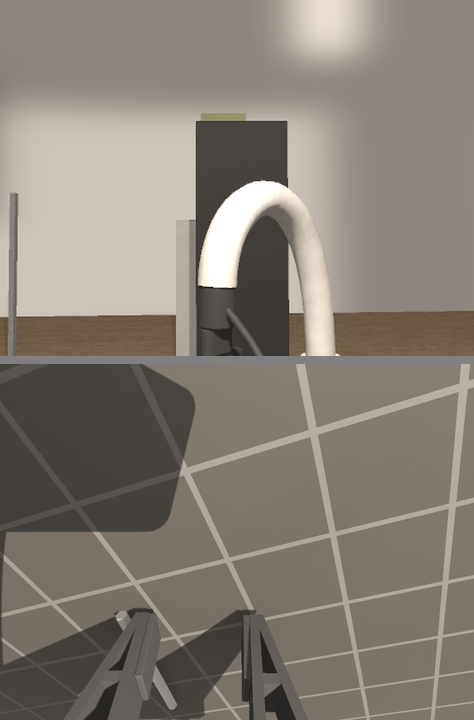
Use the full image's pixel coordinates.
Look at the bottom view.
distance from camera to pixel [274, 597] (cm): 11
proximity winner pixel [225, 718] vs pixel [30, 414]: pixel [30, 414]
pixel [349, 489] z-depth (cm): 9
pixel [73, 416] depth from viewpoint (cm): 7
